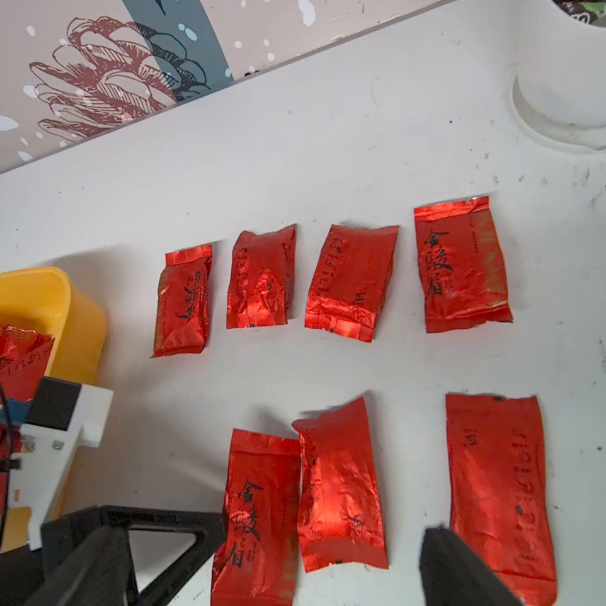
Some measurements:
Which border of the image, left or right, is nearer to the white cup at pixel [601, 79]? Right
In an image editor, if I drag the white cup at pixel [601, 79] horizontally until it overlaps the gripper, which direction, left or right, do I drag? Left
